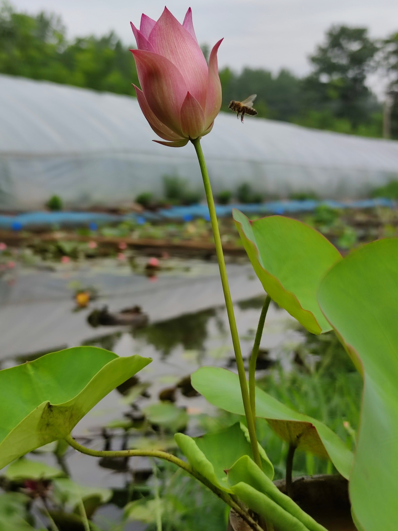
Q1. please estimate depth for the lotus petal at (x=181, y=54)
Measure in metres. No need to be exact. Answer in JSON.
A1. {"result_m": 0.35}

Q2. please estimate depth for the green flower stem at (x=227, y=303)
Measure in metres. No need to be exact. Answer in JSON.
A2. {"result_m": 0.35}

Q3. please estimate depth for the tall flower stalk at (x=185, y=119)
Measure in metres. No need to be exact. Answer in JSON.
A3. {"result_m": 0.35}

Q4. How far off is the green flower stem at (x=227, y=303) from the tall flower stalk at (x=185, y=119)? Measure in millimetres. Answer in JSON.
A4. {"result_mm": 98}

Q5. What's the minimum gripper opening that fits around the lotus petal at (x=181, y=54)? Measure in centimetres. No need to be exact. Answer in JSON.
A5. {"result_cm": 4}

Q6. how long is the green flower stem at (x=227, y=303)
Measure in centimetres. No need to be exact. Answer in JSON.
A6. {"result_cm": 17}

